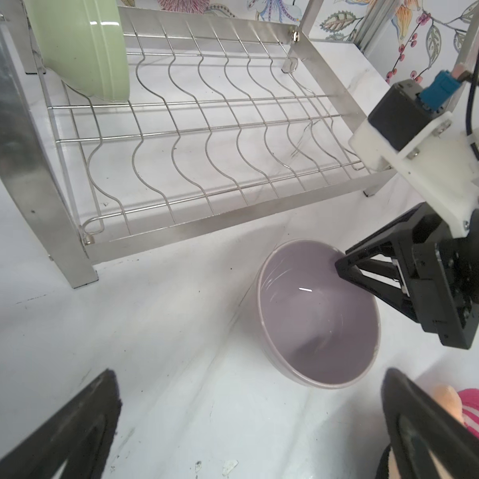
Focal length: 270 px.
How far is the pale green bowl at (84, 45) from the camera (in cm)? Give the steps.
Real span ≈ 7.1 cm
Edge pixels: (40, 51), (125, 51)
Span in pixels = 125 − 40 = 85 px
Distance from the camera = focal length × real span / span in pixels = 270 × 7.1 / 85 = 22.6 cm
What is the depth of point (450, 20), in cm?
55.1
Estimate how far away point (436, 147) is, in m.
0.164
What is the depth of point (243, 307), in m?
0.269
